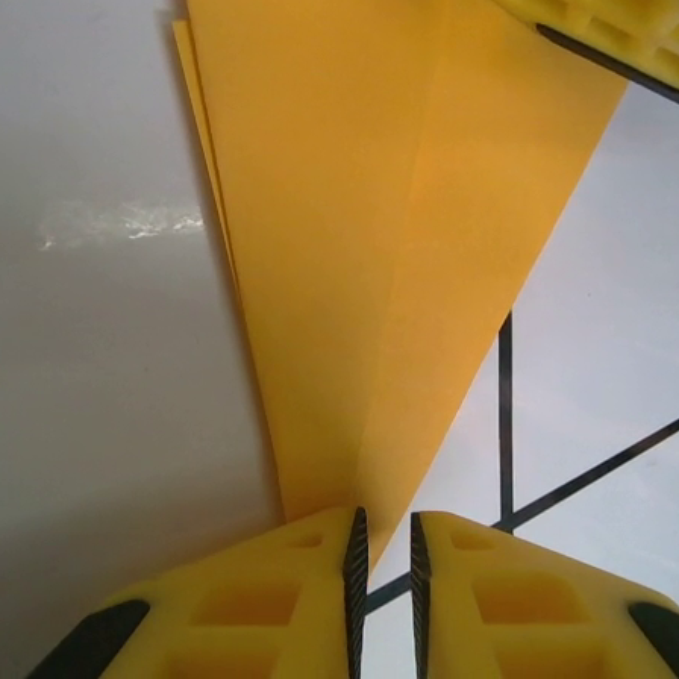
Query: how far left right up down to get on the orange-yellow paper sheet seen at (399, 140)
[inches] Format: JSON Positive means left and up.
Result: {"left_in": -0.1, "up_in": 2.2}
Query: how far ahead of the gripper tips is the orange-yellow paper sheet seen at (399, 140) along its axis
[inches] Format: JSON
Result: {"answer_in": 1.1}
